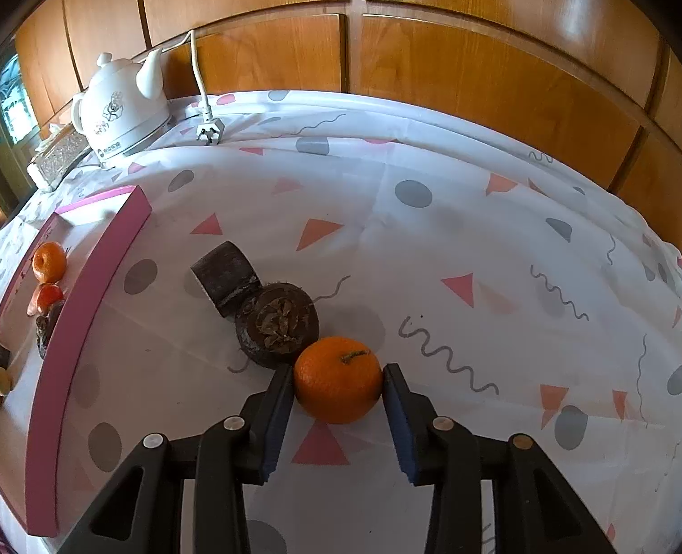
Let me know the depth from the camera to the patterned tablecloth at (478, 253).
The depth is 0.181 meters.

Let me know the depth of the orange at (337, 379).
The depth is 0.101 meters.

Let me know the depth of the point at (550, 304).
The depth is 0.158 meters.

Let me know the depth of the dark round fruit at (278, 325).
The depth is 0.124 meters.

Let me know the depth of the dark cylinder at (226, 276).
The depth is 0.130 meters.

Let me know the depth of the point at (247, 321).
The depth is 0.126 meters.

